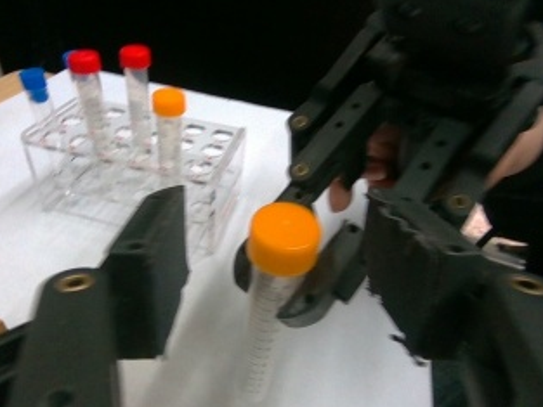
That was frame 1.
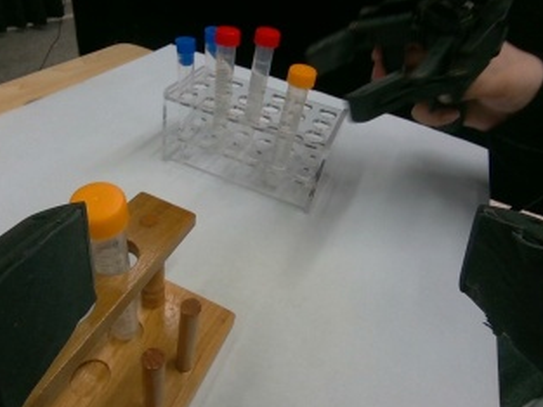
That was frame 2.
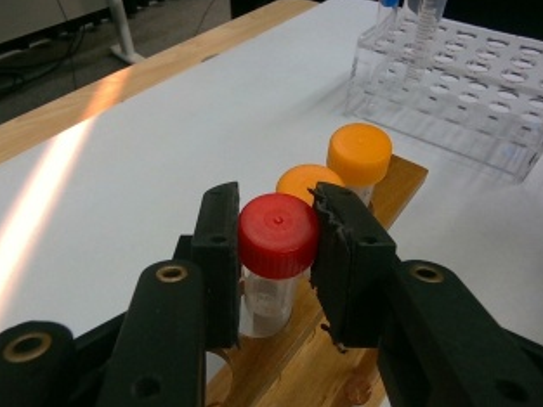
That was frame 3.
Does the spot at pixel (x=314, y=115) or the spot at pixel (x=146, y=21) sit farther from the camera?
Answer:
The spot at pixel (x=146, y=21)
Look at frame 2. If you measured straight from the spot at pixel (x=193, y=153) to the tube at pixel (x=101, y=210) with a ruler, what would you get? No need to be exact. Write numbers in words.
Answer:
Twenty-three centimetres
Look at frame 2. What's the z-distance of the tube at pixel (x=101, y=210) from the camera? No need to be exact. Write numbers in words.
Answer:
Thirteen centimetres
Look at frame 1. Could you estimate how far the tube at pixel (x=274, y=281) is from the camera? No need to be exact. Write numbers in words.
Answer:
Twelve centimetres
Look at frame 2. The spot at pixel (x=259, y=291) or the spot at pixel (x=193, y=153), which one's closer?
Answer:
The spot at pixel (x=259, y=291)
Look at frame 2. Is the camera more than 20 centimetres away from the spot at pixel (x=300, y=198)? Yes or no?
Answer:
Yes
